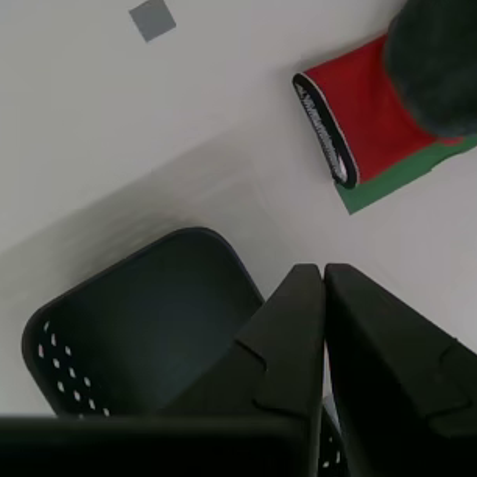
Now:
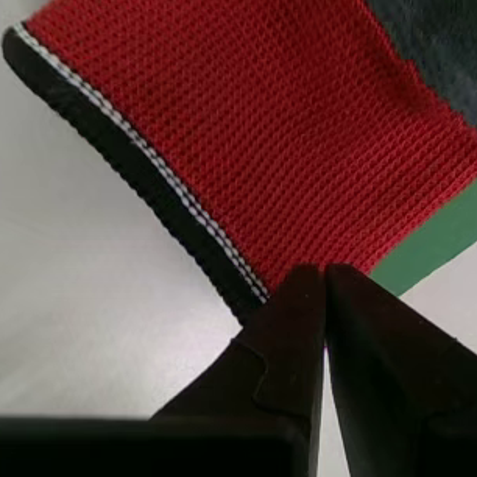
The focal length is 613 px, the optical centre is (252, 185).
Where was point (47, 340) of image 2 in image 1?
[265, 182]
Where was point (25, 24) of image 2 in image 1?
[304, 73]
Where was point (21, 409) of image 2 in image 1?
[245, 210]
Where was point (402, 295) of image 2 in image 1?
[389, 192]
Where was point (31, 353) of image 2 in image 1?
[258, 186]
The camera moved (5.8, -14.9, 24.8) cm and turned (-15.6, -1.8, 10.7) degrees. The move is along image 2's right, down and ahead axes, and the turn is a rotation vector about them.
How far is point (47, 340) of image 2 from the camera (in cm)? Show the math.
In image 1: (265, 182)
Lens distortion: small
Without the rotation = (265, 182) rotated by (15.6, 1.8, -10.7) degrees = (268, 7)
Parallax in y = 7 − 340 = -333 px
Pixels from centre = 7 − 185 = -178 px
Depth = (focal length × move down − pixels from centre × move ahead) ÷ parallax = (613 × (-14.9) − (-178) × 24.8) ÷ (-333) = (-9133.7 − (-4414.4)) ÷ (-333) = -4719.3 ÷ (-333) = 14.2 cm
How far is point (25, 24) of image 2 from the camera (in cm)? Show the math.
In image 1: (304, 73)
Lens distortion: small
Without the rotation = (304, 73) rotated by (15.6, 1.8, -10.7) degrees = (289, -124)
Parallax in x = 289 − 25 = 264 px
Pixels from centre = 289 − 252 = 37 px
Depth = (focal length × move right − pixels from centre × move ahead) ÷ parallax = (613 × 5.8 − 37 × 24.8) ÷ 264 = (3555.4 − 917.6) ÷ 264 = 2637.8 ÷ 264 = 10.0 cm
